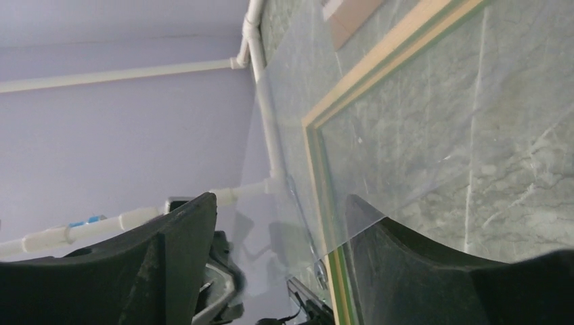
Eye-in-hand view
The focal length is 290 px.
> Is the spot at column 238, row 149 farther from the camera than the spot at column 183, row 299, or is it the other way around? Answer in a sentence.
Of the spot at column 238, row 149 and the spot at column 183, row 299, the one with the larger depth is the spot at column 238, row 149.
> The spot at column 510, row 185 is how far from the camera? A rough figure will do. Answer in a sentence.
From where the picture was taken, the spot at column 510, row 185 is about 7 inches away.
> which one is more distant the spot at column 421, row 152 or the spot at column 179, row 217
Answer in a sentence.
Of the two, the spot at column 421, row 152 and the spot at column 179, row 217, the farther is the spot at column 421, row 152.
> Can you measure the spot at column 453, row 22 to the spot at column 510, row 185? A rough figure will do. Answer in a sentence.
The estimated distance from the spot at column 510, row 185 to the spot at column 453, row 22 is 4 inches.
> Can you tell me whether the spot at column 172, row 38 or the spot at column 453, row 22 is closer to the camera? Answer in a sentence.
Between the spot at column 453, row 22 and the spot at column 172, row 38, the nearer to the camera turns out to be the spot at column 453, row 22.
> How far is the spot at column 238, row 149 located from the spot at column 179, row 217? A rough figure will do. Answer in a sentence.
The Euclidean distance from the spot at column 238, row 149 to the spot at column 179, row 217 measures 29 inches.
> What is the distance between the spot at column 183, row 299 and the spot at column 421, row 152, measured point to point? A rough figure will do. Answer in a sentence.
Taking depth into account, the spot at column 183, row 299 and the spot at column 421, row 152 are 8 inches apart.
